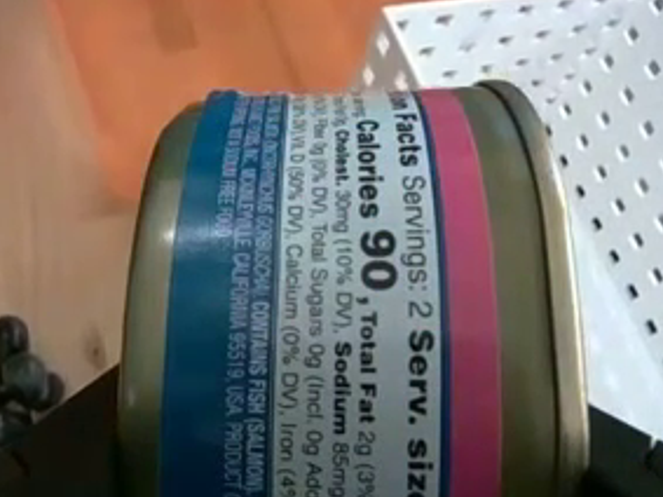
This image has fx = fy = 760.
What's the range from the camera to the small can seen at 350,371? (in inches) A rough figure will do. roughly 3 in
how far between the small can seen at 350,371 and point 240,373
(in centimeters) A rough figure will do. roughly 1 cm
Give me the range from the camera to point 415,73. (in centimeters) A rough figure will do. roughly 29 cm
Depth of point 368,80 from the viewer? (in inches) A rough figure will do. roughly 13 in
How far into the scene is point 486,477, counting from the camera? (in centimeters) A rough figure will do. roughly 7 cm
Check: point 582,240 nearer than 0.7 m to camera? yes
